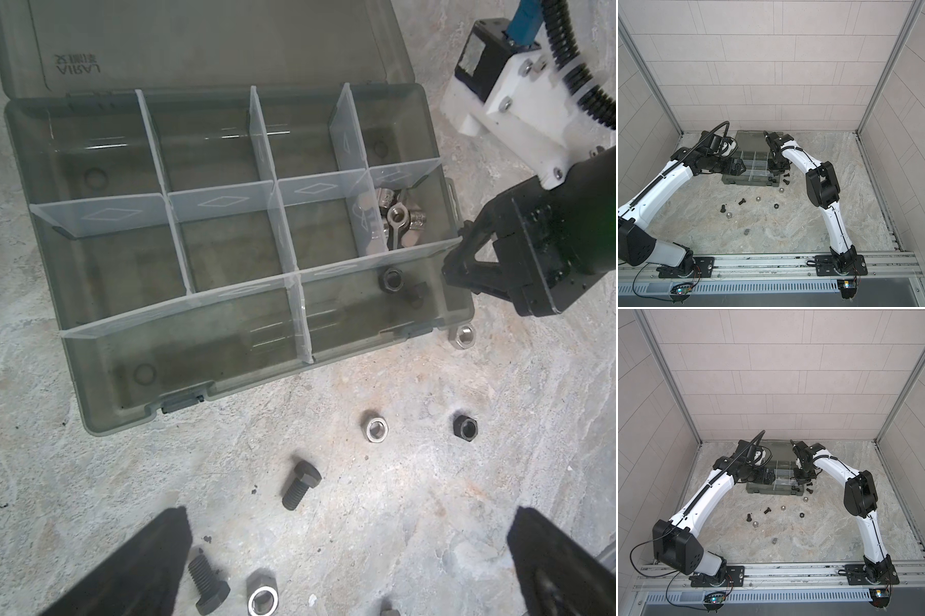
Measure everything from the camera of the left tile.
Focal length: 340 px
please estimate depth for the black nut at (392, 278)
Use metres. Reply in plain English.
About 0.328 meters.

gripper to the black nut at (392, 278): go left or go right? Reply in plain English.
right

